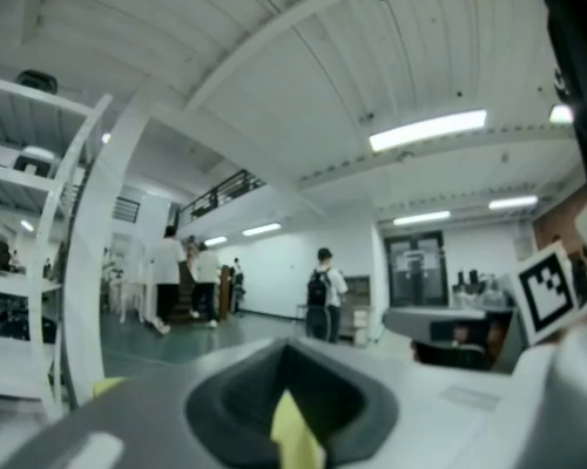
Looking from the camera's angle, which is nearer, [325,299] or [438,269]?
[325,299]

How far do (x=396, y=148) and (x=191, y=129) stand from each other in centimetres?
252.9

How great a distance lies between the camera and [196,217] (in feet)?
17.695

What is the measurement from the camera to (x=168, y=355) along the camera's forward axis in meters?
1.354

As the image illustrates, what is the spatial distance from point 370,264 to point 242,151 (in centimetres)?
296.2

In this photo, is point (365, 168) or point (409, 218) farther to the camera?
point (409, 218)

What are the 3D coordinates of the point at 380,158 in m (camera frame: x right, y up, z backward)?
(1.230, 1.081, -2.307)

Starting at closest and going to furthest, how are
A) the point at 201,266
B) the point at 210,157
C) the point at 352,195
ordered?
1. the point at 201,266
2. the point at 352,195
3. the point at 210,157

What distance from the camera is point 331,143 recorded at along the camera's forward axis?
221.0 centimetres

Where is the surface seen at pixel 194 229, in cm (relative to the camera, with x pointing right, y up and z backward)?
(-298.0, 20.2, -488.9)

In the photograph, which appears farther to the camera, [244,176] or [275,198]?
[244,176]

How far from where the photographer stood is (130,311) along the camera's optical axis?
2873 millimetres

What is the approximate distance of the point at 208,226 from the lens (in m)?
4.485

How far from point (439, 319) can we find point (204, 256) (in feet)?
11.305

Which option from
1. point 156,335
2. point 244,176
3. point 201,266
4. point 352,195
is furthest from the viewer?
point 244,176

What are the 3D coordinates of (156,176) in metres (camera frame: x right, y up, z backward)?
(-4.990, 2.268, -5.412)

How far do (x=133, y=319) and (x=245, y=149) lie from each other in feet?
11.725

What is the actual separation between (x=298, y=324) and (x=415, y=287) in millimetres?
4088

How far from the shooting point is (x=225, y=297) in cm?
345.4

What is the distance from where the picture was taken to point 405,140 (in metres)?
1.517

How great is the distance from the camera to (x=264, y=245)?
486.3 cm

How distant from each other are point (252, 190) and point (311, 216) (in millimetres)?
1522

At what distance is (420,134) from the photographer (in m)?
1.415
